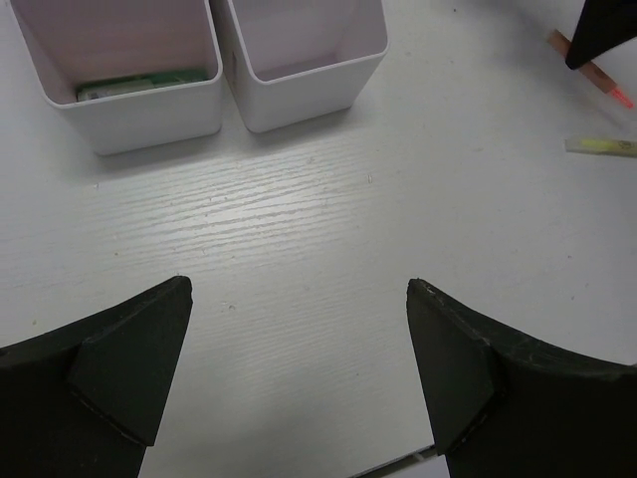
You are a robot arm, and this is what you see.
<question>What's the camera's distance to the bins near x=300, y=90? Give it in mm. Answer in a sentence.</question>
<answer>The camera's distance to the bins near x=300, y=90 comes out to 248 mm.</answer>
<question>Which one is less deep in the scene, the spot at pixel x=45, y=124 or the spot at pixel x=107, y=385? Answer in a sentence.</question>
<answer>In this photo, of the spot at pixel x=45, y=124 and the spot at pixel x=107, y=385, the one closer to the camera is the spot at pixel x=107, y=385.</answer>
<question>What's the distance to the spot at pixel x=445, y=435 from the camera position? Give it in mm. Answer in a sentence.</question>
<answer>In camera coordinates, the spot at pixel x=445, y=435 has a depth of 106 mm.</answer>
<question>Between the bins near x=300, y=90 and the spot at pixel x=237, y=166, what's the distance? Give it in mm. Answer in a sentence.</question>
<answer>The distance from the bins near x=300, y=90 to the spot at pixel x=237, y=166 is 74 mm.</answer>
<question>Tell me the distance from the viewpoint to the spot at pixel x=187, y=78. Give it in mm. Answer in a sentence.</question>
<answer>Measured from the camera, the spot at pixel x=187, y=78 is 277 mm away.</answer>
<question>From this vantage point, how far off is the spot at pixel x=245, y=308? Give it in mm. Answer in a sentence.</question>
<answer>In this image, the depth of the spot at pixel x=245, y=308 is roughly 272 mm.</answer>
